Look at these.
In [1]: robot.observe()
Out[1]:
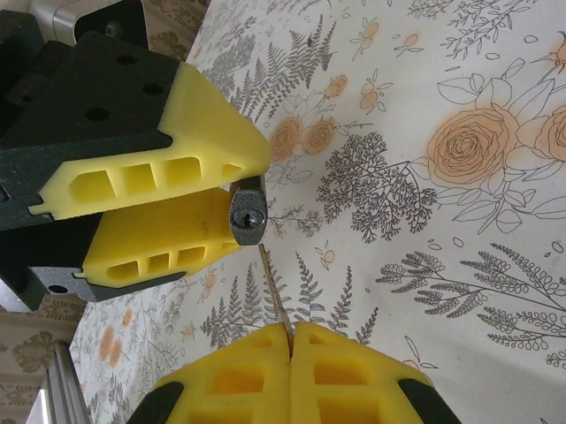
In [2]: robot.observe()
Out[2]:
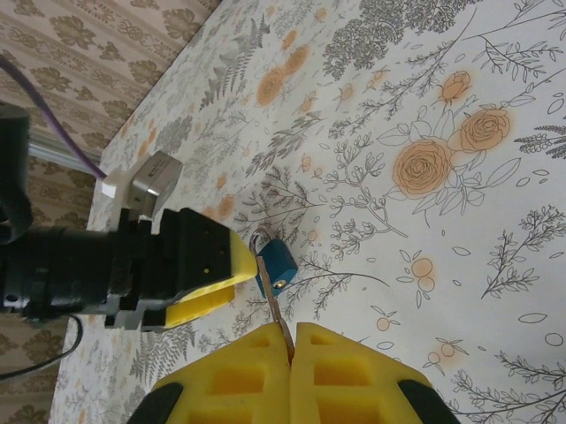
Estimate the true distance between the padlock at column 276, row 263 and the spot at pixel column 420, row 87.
16.9 cm.
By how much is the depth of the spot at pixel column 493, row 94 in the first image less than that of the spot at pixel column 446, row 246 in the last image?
4.0 cm.
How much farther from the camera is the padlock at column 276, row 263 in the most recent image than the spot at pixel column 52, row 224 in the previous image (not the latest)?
15.9 cm.
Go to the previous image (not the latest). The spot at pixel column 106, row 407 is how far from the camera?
34.9 cm.
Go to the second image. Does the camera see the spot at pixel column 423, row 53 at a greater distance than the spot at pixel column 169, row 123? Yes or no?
No.
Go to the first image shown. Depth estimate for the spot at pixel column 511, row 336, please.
12.3 cm.
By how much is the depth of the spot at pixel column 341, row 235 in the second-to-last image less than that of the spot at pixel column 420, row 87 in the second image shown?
4.2 cm.
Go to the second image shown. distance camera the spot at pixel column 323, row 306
25.0 cm.
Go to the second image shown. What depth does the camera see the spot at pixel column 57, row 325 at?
75.3 cm.
